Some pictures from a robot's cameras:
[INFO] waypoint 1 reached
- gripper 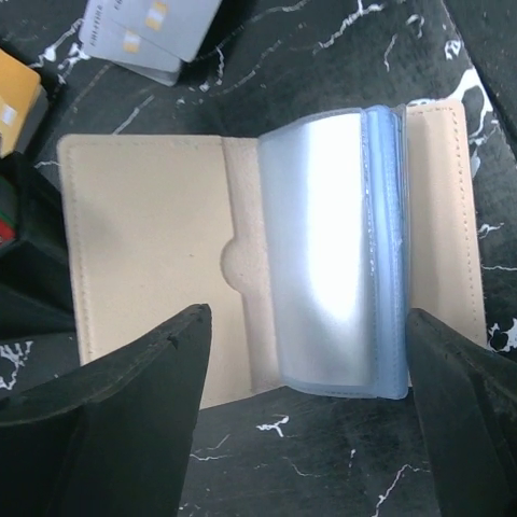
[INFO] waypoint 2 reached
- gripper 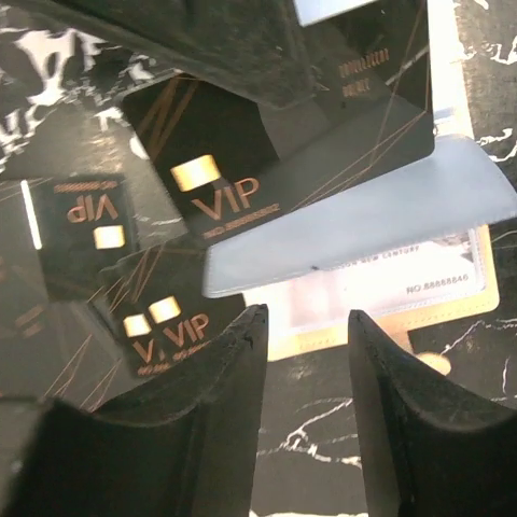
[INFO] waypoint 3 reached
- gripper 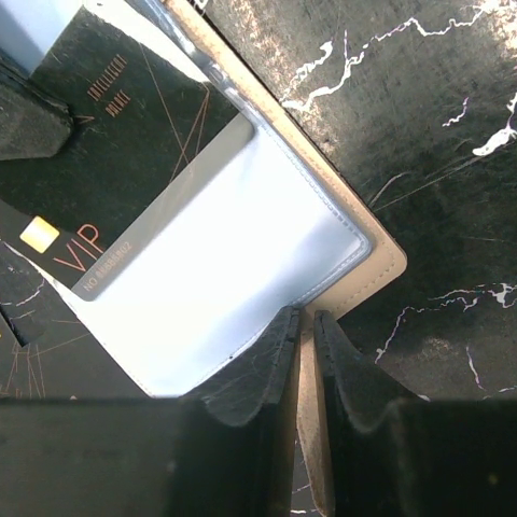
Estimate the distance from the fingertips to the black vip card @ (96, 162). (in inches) 3.2
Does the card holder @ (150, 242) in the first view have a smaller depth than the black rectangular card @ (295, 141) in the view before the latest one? no
